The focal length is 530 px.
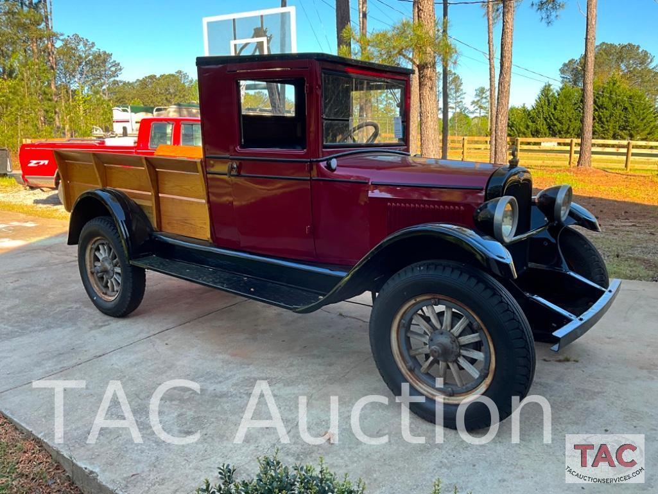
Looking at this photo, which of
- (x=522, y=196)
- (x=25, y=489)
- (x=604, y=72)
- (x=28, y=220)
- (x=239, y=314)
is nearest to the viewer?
(x=25, y=489)

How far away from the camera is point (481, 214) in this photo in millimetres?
2559

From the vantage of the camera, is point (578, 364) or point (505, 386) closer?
point (505, 386)

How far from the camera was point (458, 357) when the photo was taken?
2.51 m

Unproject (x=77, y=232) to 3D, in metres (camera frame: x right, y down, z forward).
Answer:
(-2.13, -0.12, 4.46)

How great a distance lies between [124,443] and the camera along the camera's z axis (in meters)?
2.46

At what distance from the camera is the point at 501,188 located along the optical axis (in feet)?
8.92

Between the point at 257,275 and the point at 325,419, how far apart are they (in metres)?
1.17

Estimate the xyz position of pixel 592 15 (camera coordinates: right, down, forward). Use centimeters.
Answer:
(745, -652, 1487)

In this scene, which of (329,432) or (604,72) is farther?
(604,72)

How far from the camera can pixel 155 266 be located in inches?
147

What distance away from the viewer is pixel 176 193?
3840 millimetres

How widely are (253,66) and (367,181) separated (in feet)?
3.41

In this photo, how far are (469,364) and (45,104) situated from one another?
21.2 meters

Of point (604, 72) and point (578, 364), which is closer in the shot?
point (578, 364)

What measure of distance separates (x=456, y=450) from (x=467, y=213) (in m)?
1.16

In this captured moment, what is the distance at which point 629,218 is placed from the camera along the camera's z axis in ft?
27.0

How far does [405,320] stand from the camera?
2596mm

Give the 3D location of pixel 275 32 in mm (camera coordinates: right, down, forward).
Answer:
(-637, -2563, 6297)

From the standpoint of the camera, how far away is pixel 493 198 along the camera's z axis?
8.76ft

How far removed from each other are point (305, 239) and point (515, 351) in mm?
1431

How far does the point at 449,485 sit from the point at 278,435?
818 millimetres

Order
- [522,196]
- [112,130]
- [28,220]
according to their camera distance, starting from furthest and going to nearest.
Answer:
[112,130] → [28,220] → [522,196]
